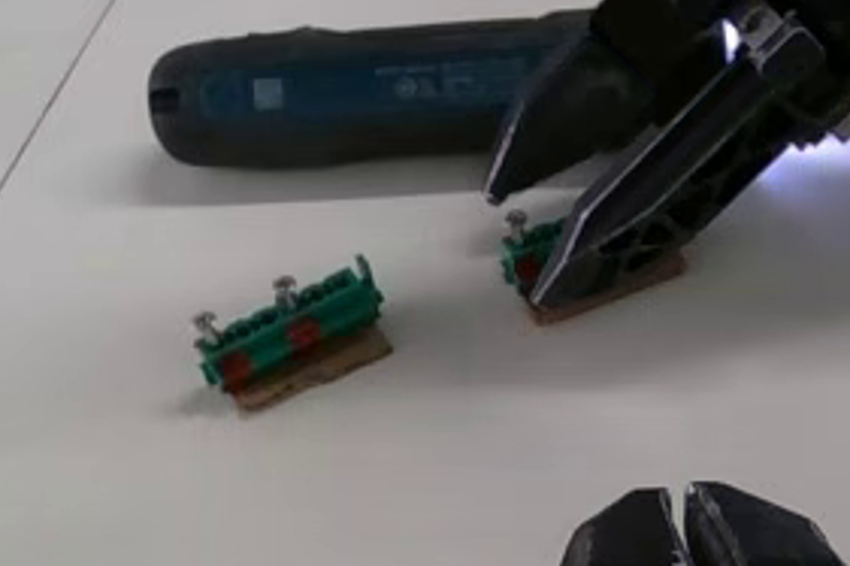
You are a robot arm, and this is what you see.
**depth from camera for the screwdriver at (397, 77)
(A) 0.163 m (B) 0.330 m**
(B)

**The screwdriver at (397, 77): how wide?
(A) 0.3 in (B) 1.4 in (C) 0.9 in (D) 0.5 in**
(B)

